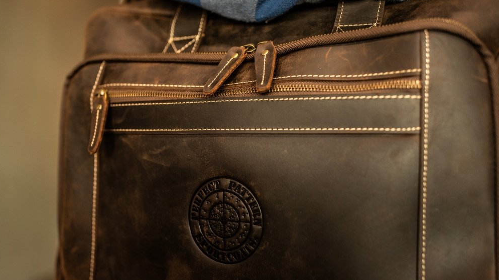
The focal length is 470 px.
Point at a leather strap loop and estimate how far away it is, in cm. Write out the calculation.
Pixel: (358, 15)
Opposite edges: (334, 21), (383, 7)
Size in pixels = √((383 - 334)² + (21 - 7)²) = 51 px
Actual size ≈ 4.3 cm
Distance = focal length · actual size / size in pixels = 470 · 4.3 / 51 = 39.6 cm
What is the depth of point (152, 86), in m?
0.450
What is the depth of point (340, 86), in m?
0.361
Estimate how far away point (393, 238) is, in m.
0.340
